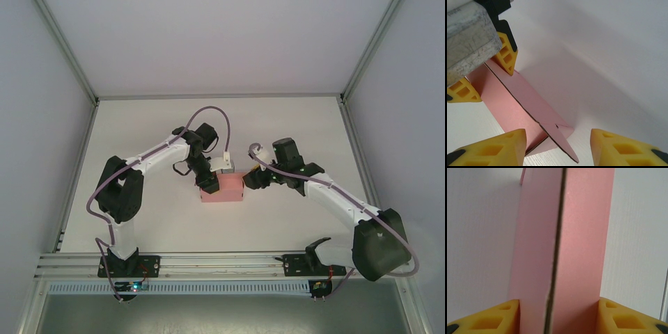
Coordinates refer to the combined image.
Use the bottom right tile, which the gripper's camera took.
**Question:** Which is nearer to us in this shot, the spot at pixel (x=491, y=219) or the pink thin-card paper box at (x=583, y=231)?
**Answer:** the pink thin-card paper box at (x=583, y=231)

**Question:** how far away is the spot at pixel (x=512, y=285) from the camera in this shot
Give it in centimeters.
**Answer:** 14.1 cm

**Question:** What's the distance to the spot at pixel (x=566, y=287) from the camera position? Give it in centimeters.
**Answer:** 7.1 cm

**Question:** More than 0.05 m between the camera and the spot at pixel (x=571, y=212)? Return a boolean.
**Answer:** true

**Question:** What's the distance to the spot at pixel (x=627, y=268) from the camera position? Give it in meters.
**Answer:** 0.212 m

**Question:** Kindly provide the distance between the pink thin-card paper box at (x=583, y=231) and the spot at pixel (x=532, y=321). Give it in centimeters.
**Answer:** 4.8 cm

